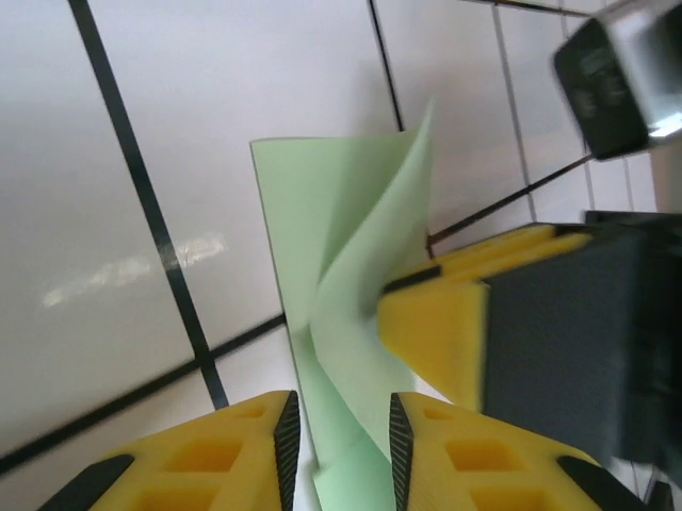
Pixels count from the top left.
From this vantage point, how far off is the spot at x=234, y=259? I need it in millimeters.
Looks like 113 mm.
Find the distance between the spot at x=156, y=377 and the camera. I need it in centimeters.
Close to 9.8 cm.
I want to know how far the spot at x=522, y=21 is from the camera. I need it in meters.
The spot at x=522, y=21 sits about 0.238 m away.
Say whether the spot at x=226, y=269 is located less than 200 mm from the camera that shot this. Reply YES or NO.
YES
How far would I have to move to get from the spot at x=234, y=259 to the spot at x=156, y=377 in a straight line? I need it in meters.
Around 0.035 m, point to point.
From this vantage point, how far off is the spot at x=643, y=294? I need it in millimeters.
It's 101 mm away.
